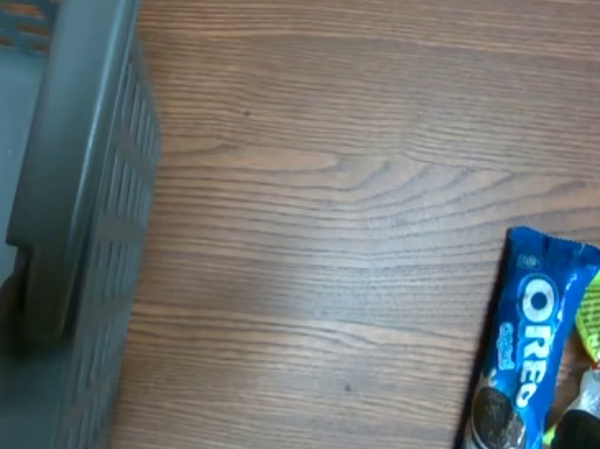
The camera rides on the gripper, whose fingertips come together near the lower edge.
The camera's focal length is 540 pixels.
measured fingertip distance to the Oreo pack located at (553, 265): 0.331 metres
